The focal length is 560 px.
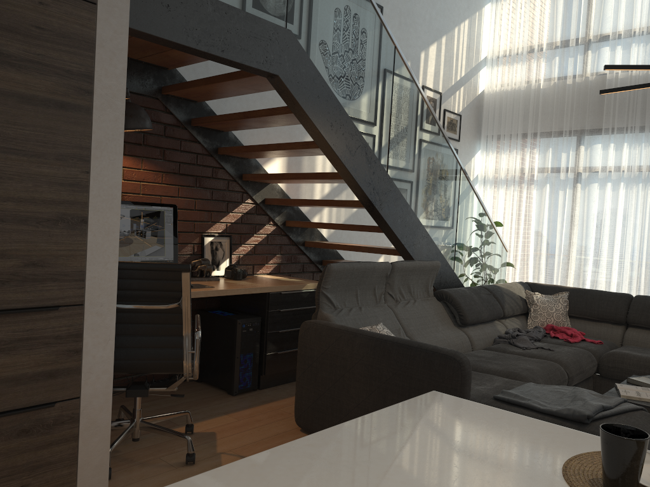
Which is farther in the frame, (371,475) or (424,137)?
(424,137)

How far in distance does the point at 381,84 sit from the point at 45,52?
7.60 feet

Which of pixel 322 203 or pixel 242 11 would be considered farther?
pixel 322 203

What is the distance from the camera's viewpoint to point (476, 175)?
292 inches

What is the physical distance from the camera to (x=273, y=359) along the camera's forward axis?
4027 mm

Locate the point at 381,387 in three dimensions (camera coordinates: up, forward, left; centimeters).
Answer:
(-73, 285, -29)

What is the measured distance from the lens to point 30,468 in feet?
6.81

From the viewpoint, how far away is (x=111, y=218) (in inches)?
88.2

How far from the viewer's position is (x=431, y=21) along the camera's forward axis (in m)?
6.34

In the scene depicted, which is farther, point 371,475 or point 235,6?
point 235,6

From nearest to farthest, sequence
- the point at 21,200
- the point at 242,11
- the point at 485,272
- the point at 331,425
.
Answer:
the point at 21,200
the point at 242,11
the point at 331,425
the point at 485,272

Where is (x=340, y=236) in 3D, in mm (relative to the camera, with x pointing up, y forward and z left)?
(70, 5423, -150)

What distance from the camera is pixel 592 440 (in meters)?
1.05

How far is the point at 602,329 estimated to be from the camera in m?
4.72

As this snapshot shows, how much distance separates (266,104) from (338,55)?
125 cm

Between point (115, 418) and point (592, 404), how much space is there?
2.57 metres

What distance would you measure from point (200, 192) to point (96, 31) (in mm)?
2081

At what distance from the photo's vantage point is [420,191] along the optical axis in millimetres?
4291

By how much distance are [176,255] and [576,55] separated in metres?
5.37

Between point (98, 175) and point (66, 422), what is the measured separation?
96 centimetres

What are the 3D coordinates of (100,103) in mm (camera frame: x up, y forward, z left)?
(543, 2175, 867)

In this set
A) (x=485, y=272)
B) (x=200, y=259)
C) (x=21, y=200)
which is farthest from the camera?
(x=485, y=272)

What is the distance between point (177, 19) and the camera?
2.58m
